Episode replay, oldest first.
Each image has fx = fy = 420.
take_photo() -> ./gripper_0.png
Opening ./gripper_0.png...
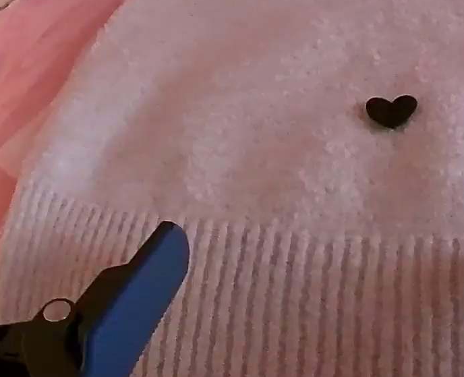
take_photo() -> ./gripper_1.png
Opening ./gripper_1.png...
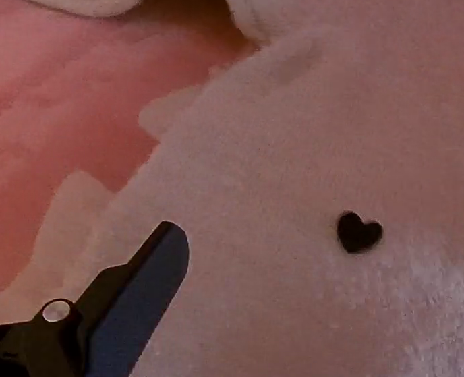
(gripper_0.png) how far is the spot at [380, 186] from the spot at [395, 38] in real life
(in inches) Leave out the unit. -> 3
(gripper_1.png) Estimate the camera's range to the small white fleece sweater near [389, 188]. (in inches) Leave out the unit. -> 8
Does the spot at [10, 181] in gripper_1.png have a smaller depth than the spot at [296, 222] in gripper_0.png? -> nope
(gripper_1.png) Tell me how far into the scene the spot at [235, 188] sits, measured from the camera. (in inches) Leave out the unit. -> 7
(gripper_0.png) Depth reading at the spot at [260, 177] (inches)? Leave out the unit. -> 6
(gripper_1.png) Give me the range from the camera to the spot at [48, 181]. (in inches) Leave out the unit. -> 7
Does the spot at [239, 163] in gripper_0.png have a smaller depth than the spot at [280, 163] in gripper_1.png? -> yep
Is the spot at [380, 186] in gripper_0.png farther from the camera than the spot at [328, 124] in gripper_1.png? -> nope
